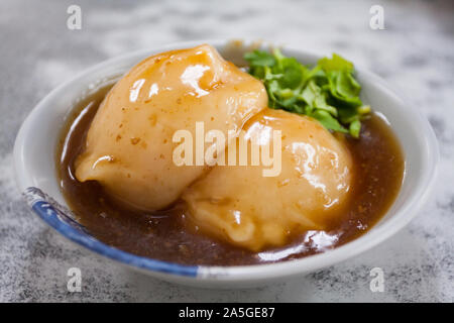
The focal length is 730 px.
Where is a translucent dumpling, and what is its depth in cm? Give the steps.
Location: (156, 120)
Endpoints: (82, 181), (231, 64)
Apparent size = √((231 - 82)² + (181 - 64)²) = 189 px
Physical size ≈ 6.3 cm
Depth = focal length × physical size / apparent size = 730 × 6.3 / 189 = 24.3 cm
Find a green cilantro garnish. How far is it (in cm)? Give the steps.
Location: (312, 89)
Endpoints: (244, 58), (367, 113)
Apparent size = √((367 - 244)² + (113 - 58)²) = 135 px
Physical size ≈ 5.3 cm
Depth = focal length × physical size / apparent size = 730 × 5.3 / 135 = 28.7 cm
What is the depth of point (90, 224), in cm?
24.2
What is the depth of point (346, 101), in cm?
28.5
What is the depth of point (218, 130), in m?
0.240
